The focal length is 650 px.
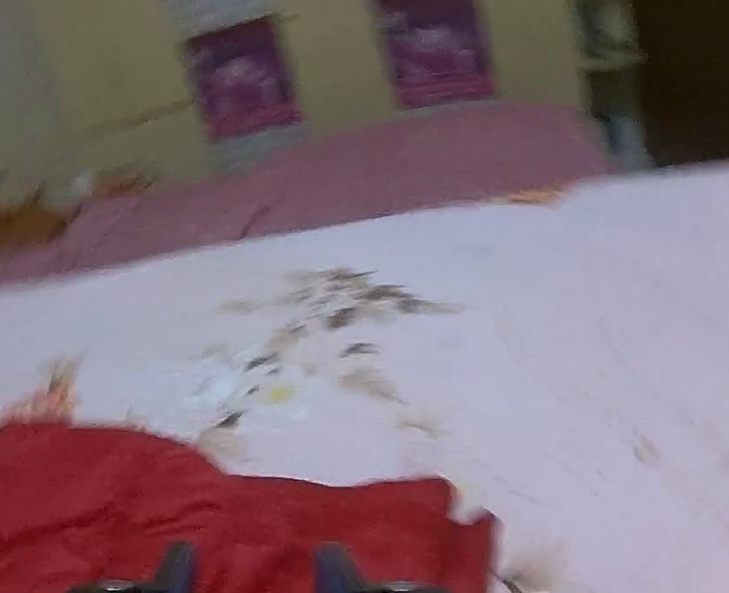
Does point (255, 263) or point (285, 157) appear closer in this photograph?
point (255, 263)

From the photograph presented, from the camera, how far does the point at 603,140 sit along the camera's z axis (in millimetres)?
2867

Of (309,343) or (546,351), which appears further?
(309,343)

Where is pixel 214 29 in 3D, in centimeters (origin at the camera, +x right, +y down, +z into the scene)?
(-54.8, -107.2, 239.0)

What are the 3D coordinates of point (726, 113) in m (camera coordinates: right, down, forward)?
(1.790, -0.954, 2.780)

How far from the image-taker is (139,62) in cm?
245.8

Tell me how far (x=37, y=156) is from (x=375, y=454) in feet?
7.99

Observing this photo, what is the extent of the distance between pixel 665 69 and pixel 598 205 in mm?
2633

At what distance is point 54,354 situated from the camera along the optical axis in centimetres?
55.5

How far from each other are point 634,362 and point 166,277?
0.47 metres

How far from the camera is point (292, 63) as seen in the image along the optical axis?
2449mm

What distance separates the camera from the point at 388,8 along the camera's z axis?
232.1cm

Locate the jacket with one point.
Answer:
[188,514]

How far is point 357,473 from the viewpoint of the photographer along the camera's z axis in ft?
1.12

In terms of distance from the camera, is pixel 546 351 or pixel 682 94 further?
pixel 682 94

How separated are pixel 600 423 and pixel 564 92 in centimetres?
234.6

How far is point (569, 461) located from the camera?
0.32 m

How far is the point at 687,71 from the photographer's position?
106.75 inches
